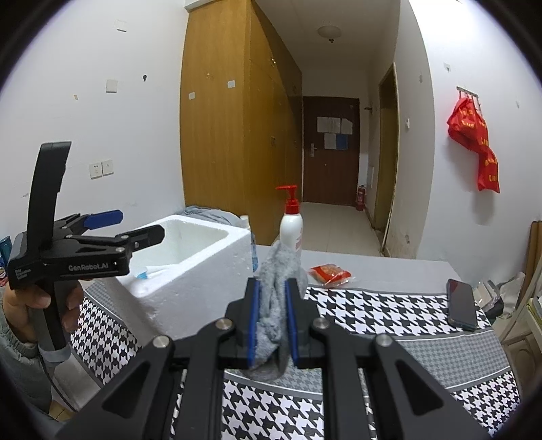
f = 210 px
Checking: how far is the point at (409, 140) from my camera right now? Answer in a sentence.
I'd say 4.3 feet.

Tell me the distance from the viewpoint to the point at (352, 258). Tell me briefly.
Estimated at 1.7 feet.

Is the point at (138, 215) further away from the camera than the point at (315, 215)? (Y/N)
N

